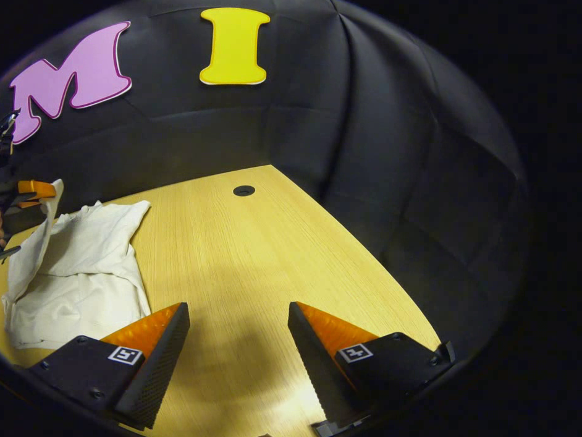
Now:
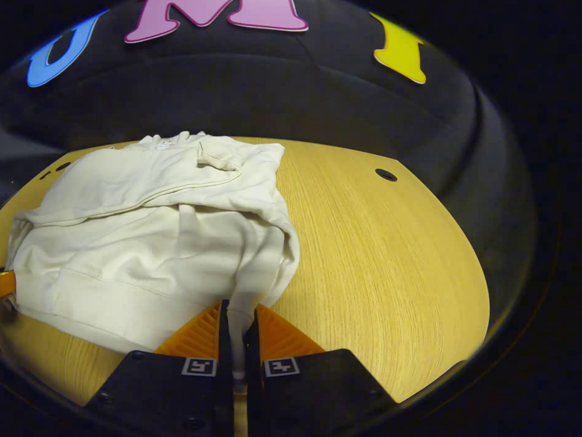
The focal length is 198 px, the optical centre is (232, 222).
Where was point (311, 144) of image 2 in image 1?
[179, 185]
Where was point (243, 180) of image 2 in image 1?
[106, 248]
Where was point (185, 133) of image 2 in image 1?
[85, 207]
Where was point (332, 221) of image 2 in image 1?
[167, 259]
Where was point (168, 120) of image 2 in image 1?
[70, 199]
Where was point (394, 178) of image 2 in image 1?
[251, 191]
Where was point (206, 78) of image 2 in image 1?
[80, 163]
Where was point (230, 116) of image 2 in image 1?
[109, 185]
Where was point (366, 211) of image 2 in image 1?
[201, 241]
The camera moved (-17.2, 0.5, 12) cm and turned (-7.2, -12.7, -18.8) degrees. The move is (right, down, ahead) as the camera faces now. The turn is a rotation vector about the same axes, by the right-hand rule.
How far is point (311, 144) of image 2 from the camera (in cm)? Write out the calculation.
In image 1: (179, 185)
Lens distortion: too large to triangulate
Estimated depth ≈ 43.0 cm
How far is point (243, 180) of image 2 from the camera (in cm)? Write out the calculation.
In image 1: (106, 248)
Lens distortion: too large to triangulate
Estimated depth ≈ 25.6 cm
